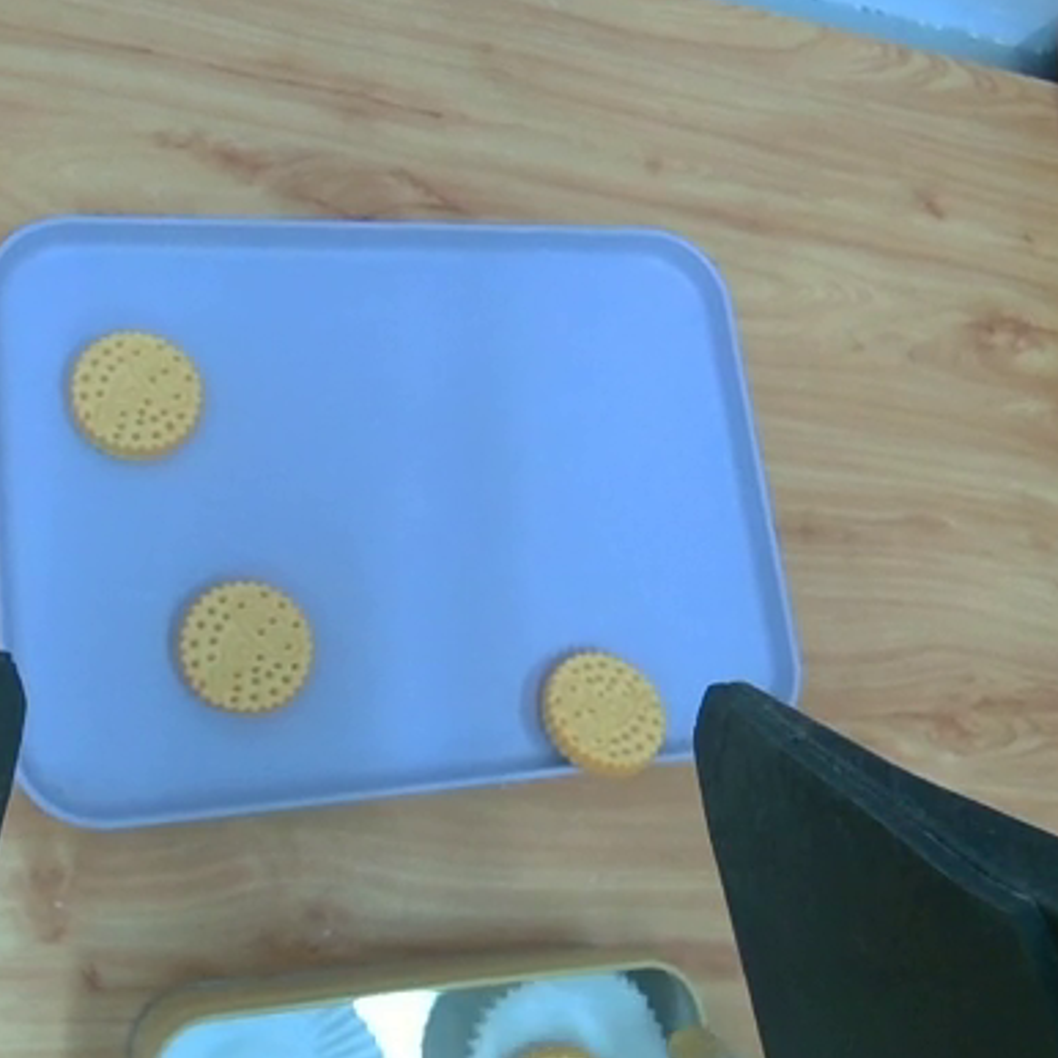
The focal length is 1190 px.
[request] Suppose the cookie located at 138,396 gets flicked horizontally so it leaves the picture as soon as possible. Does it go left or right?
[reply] Left.
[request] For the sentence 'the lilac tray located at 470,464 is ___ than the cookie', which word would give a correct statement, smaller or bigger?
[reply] Bigger.
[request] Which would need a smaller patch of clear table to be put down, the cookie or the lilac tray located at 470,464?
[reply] The cookie.
